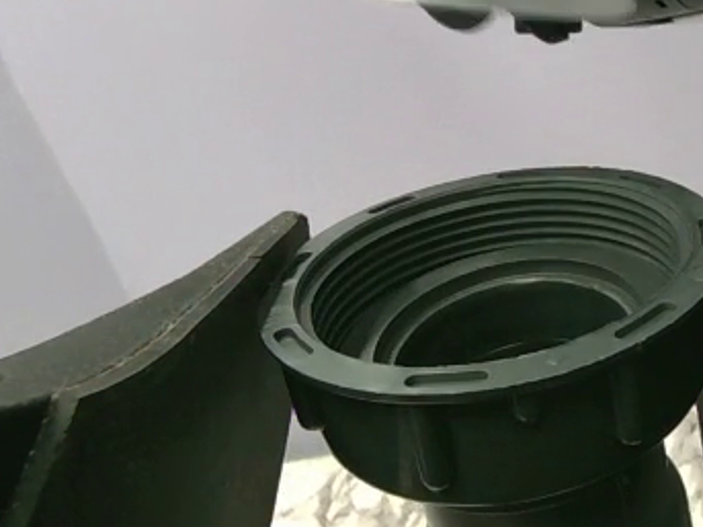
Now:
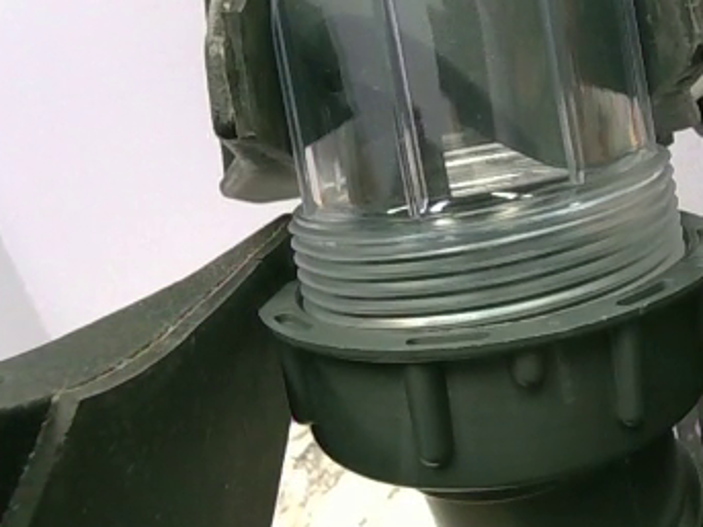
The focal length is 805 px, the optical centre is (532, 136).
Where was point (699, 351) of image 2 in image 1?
on the gripper
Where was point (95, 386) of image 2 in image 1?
on the gripper
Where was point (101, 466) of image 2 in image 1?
on the gripper
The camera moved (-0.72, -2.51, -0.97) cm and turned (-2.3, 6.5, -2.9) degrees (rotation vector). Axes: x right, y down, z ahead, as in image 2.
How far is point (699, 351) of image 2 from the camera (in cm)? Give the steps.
In image 1: it moves with the camera, so can't triangulate
Estimated depth: about 11.1 cm
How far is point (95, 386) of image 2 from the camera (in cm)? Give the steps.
In image 1: it moves with the camera, so can't triangulate
Estimated depth: about 7.7 cm
